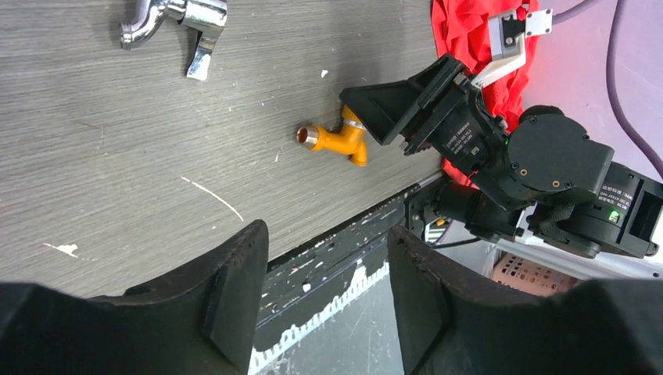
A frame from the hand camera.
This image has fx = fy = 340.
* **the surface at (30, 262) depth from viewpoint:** 235 millimetres
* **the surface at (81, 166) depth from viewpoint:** 241 millimetres
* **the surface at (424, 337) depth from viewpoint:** 88 millimetres
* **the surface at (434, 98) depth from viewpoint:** 300 millimetres
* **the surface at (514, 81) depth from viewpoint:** 591 millimetres
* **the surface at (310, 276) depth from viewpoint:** 436 millimetres
